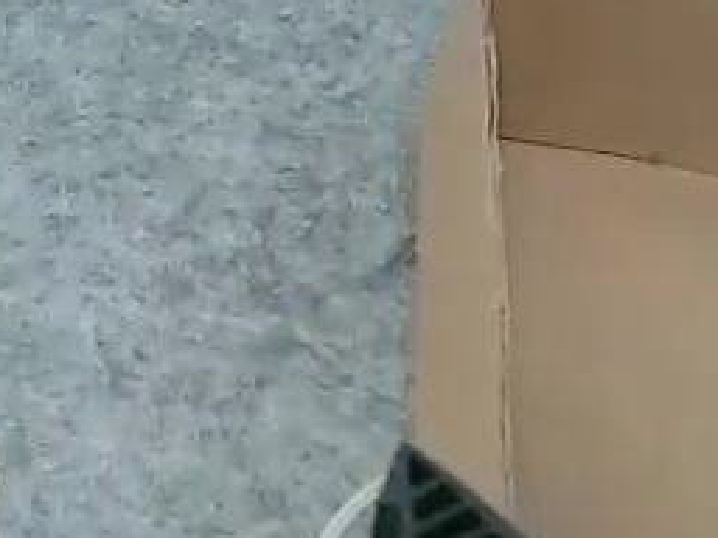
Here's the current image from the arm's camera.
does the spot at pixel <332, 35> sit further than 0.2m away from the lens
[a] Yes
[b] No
a
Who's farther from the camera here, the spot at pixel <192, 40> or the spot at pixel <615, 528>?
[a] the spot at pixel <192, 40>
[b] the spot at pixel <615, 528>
a
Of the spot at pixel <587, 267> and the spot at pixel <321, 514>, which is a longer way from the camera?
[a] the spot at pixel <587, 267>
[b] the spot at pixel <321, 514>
a
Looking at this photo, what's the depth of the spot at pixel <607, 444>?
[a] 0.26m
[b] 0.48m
a
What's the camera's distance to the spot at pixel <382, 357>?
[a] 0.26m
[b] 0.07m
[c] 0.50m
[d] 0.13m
a
